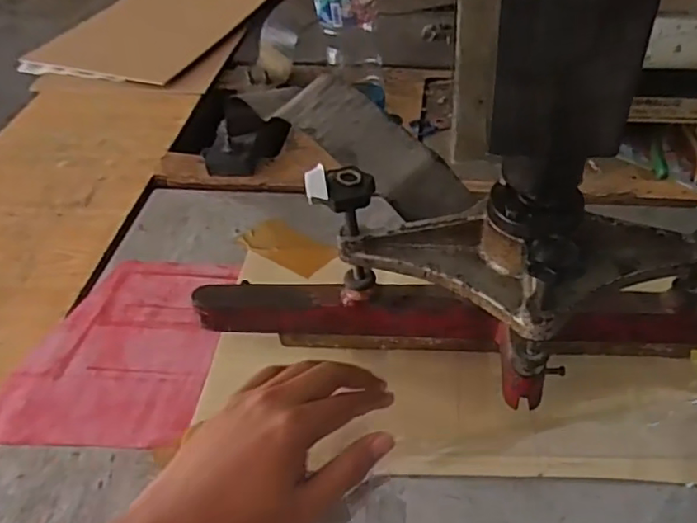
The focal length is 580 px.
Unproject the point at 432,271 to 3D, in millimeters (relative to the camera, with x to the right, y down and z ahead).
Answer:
(57, 7, 376)

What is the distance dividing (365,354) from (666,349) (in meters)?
0.243

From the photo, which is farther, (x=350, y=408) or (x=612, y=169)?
(x=612, y=169)

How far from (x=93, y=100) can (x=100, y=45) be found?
0.778ft

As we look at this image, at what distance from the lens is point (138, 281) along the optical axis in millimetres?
564

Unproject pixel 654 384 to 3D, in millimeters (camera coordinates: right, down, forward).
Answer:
(238, 96, 415)

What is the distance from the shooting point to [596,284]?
0.346m

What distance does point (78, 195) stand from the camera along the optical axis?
0.679m

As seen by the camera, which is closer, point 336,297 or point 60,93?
point 336,297

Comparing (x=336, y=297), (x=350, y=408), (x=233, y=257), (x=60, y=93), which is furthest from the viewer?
(x=60, y=93)

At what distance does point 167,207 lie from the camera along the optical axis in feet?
2.098

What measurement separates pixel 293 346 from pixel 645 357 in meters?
0.290

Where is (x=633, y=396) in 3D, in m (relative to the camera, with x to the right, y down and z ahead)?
(0.218, 0.103, 0.409)

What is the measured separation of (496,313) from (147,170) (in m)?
0.491

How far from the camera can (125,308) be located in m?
0.538

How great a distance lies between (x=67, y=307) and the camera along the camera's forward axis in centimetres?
55.3

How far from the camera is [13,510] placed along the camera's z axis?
0.412 meters

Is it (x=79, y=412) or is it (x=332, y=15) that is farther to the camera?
(x=332, y=15)

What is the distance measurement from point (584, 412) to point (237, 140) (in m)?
0.472

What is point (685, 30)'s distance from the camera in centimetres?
49.5

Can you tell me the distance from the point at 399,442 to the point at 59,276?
0.368 meters

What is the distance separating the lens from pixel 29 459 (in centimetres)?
44.0

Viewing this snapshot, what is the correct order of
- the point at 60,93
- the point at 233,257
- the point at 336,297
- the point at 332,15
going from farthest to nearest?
the point at 60,93, the point at 332,15, the point at 233,257, the point at 336,297
